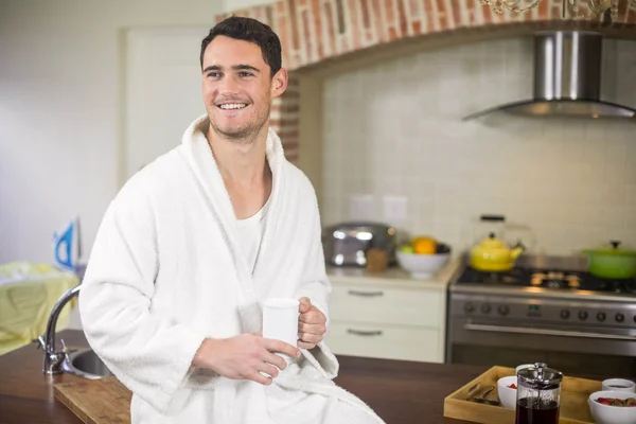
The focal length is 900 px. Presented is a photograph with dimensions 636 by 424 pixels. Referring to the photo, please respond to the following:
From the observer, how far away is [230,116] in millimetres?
2215

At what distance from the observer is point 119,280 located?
6.77 feet

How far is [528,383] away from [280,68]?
100 centimetres

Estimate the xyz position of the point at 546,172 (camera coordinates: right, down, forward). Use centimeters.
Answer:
(124, -22, 485)

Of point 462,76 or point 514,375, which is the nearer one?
point 514,375

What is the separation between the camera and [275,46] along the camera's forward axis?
2283 mm

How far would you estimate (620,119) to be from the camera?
474 cm

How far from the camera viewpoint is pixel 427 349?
4.32 m

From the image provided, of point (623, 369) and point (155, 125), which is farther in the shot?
point (155, 125)

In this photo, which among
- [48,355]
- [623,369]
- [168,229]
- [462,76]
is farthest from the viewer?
[462,76]

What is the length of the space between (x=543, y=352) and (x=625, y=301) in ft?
1.47

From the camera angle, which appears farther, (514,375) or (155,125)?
(155,125)

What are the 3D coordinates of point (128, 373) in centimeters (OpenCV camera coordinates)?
(-45, 38, 211)

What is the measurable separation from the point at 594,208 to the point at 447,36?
3.99 ft

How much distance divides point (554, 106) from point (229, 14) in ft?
5.63

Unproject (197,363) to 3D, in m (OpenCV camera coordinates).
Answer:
(-0.28, 0.35, 2.06)

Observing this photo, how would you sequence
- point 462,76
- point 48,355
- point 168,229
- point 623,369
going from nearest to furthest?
point 168,229
point 48,355
point 623,369
point 462,76

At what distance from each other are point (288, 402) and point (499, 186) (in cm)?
293

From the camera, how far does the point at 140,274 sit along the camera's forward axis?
2.12 m

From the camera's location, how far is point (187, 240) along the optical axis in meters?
2.19

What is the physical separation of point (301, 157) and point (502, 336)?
145 centimetres

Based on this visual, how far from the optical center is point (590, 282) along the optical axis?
443 centimetres

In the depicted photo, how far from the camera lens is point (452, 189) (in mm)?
4996
